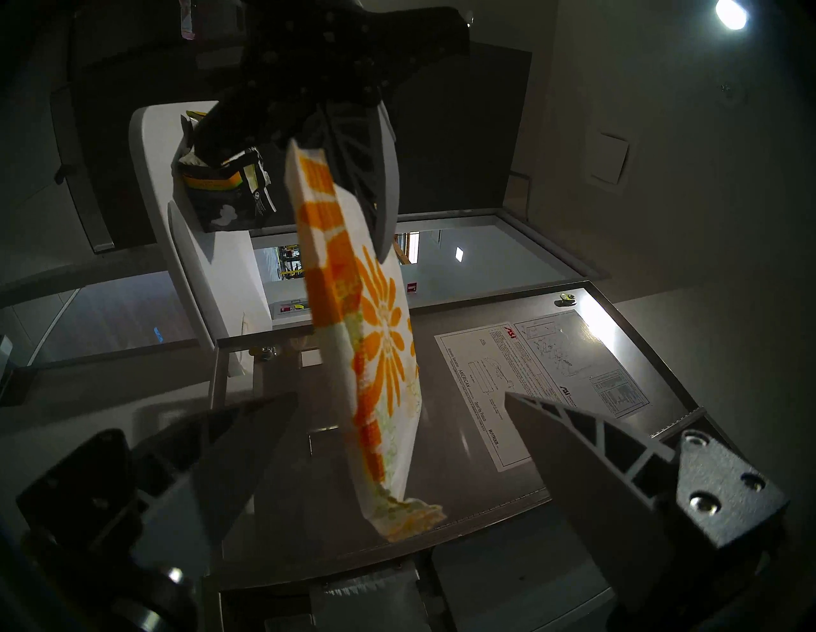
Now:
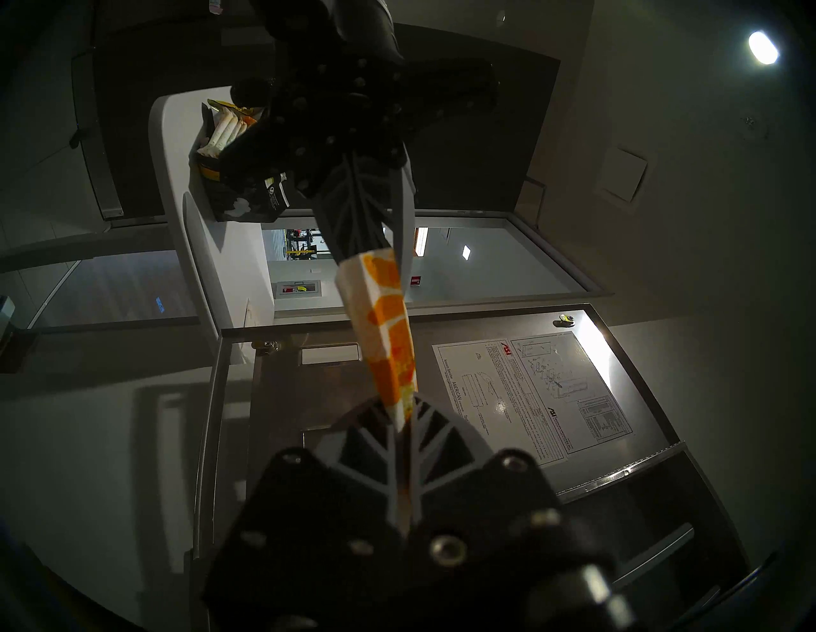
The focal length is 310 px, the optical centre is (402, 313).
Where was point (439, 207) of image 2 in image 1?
[427, 210]
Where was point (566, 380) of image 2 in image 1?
[575, 357]
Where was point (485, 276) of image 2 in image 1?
[481, 275]
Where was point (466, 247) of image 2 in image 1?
[458, 249]
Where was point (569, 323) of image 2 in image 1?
[571, 301]
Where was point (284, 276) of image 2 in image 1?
[280, 295]
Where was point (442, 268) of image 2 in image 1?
[437, 272]
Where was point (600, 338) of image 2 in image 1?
[604, 314]
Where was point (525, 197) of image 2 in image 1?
[512, 192]
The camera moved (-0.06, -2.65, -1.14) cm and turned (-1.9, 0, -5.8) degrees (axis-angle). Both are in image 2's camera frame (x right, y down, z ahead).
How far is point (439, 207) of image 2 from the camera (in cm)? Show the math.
Match in image 1: (427, 210)
Lens distortion: small
Corrected for the turn = (427, 210) rotated by (1.9, 0, 5.8) degrees = (438, 202)
Parallax in y = 202 - 207 = -5 px, too small to triangulate
Estimated depth ≈ 187.6 cm
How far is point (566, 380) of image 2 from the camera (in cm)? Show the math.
Match in image 1: (575, 357)
Lens distortion: small
Corrected for the turn = (575, 357) rotated by (1.9, 0, 5.8) degrees = (569, 364)
Parallax in y = 364 - 380 = -16 px
Pixels from centre = 364 - 313 = 51 px
Depth = (focal length · move down - pixels from centre · move ahead) / parallax = (310 · (-2.65) - 51 · (-1.14)) / (-16) = (-821.5 - (-58.14)) / (-16) = -763.36 / (-16) = 47.7 cm
